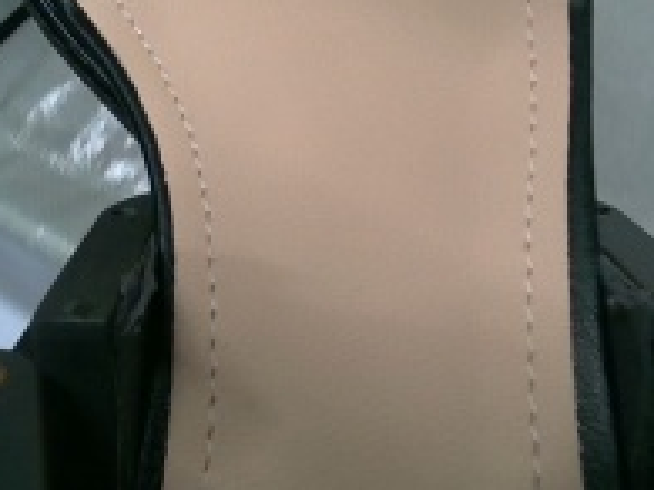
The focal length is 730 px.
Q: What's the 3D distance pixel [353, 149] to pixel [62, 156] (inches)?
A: 6.0 in
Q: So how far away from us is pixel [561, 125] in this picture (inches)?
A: 2.9 in
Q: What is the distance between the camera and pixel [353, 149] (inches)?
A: 2.8 in
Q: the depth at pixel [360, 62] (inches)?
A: 2.8 in
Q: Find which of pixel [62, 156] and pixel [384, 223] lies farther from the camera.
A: pixel [62, 156]
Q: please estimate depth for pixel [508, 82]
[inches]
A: 2.9 in
